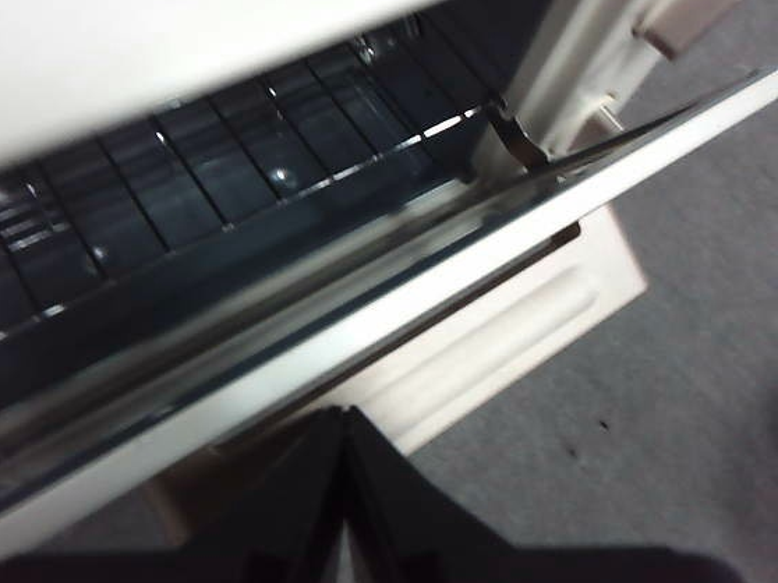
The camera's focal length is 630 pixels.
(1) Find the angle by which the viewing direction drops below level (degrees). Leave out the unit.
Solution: 62
